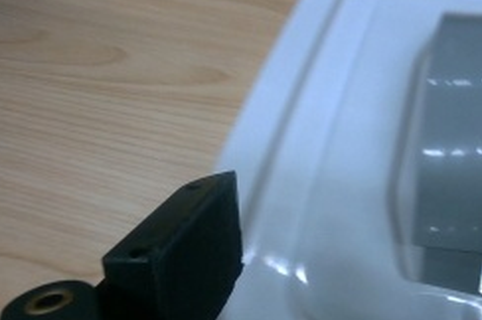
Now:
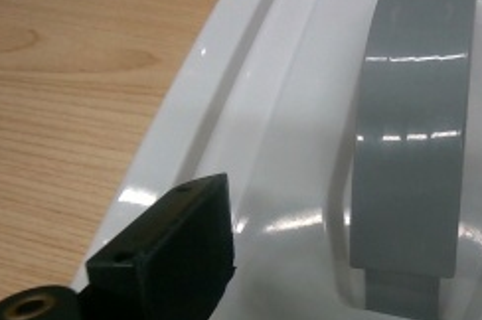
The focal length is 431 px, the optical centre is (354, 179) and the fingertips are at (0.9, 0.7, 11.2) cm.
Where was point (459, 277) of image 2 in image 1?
out of view
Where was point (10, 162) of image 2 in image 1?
[104, 157]
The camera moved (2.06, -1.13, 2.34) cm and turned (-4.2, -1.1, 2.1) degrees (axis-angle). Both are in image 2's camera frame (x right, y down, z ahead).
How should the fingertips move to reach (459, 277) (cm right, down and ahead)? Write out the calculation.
Same point in image 1: out of view, so can't triangulate
Depth by eye ~ 12.0 cm
Right of the camera = (x - centre x) * depth / focal length = (459 - 354) * 12.0 / 431 = 2.9 cm
Down from the camera = (y - centre y) * depth / focal length = (277 - 179) * 12.0 / 431 = 2.7 cm
From the fingertips = (right, down, depth) - fingertips = (2.9, 2.7, 12.0) - (0.9, 0.7, 11.2) = (2.0, 2.0, 0.8) cm
Between the fingers? no
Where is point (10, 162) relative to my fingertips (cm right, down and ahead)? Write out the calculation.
Same point in image 1: (104, 157)
Lens distortion: small
Corrected for the turn = (104, 157) rotated by (4.2, 1.1, -2.1) degrees = (112, 135)
Disparity in x = 112 - 10 = 102 px
Pixels from centre = 112 - 354 = -242 px
Depth = (focal length * move right - pixels from centre * move ahead) / disparity = (431 * 2.06 - (-242) * 2.34) / 102 = (887.86 - (-566.28)) / 102 = 1454.14 / 102 = 14.3 cm
Right of the camera ~ -11.6 cm
Down from the camera ~ -0.5 cm
From the fingertips = (right, down, depth) - fingertips = (-11.6, -0.5, 14.3) - (0.9, 0.7, 11.2) = (-12.5, -1.2, 3.1) cm
Between the fingers? no
